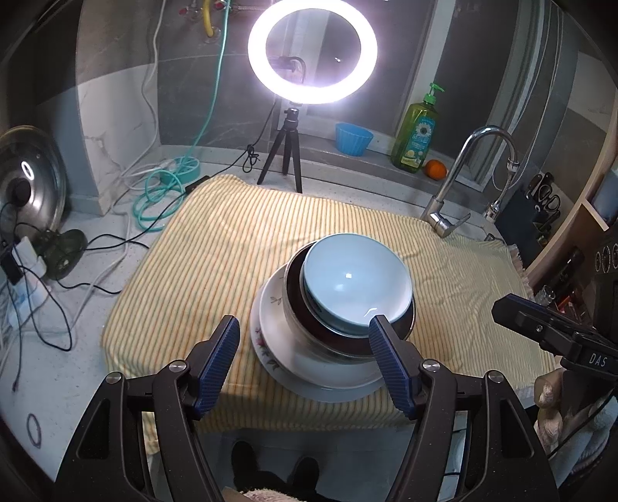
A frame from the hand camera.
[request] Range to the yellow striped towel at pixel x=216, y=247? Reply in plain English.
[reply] The yellow striped towel at pixel x=216, y=247 is at a depth of 36.7 cm.
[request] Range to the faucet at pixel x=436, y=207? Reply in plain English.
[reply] The faucet at pixel x=436, y=207 is at a depth of 50.3 cm.
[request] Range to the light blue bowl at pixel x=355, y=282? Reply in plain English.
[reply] The light blue bowl at pixel x=355, y=282 is at a depth of 21.7 cm.
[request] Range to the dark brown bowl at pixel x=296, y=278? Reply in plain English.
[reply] The dark brown bowl at pixel x=296, y=278 is at a depth of 22.2 cm.
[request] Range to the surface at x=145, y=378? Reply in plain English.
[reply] The surface at x=145, y=378 is at a depth of 6.6 cm.
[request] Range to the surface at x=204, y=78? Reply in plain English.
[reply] The surface at x=204, y=78 is at a depth of 44.4 cm.
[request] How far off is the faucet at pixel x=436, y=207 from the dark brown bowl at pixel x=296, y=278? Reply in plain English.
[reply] distance from the dark brown bowl at pixel x=296, y=278 to the faucet at pixel x=436, y=207 is roughly 45.1 cm
